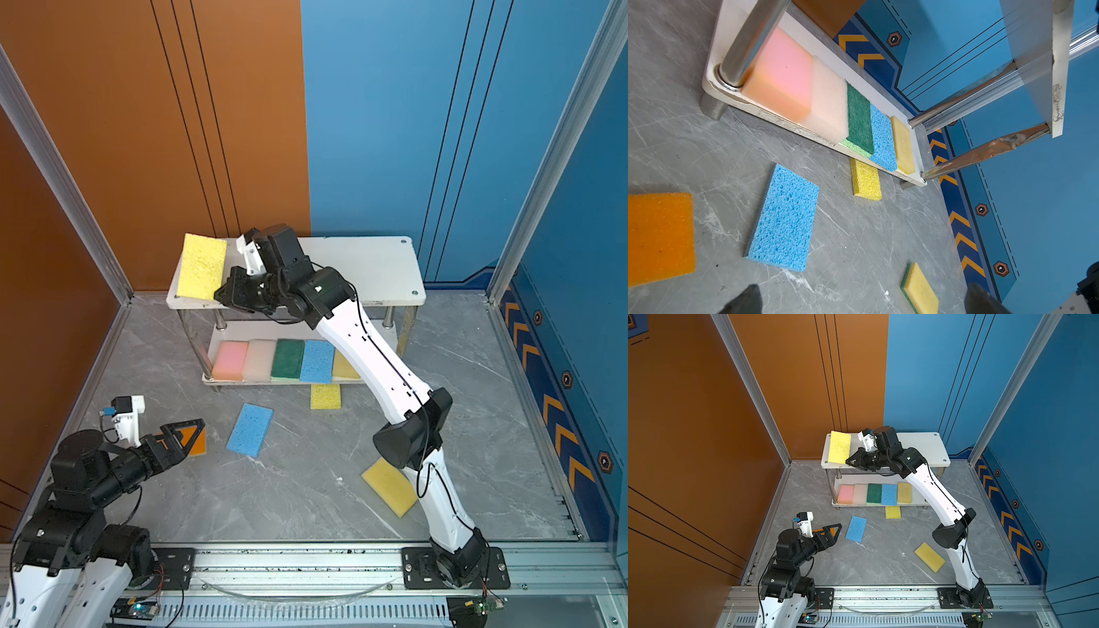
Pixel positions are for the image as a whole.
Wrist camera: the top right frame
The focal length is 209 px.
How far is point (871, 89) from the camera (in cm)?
48.9
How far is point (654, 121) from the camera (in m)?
0.217
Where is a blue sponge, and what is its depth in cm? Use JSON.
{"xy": [784, 219], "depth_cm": 27.6}
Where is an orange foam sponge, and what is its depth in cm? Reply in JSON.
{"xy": [631, 242], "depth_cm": 16.7}
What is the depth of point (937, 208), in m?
0.739
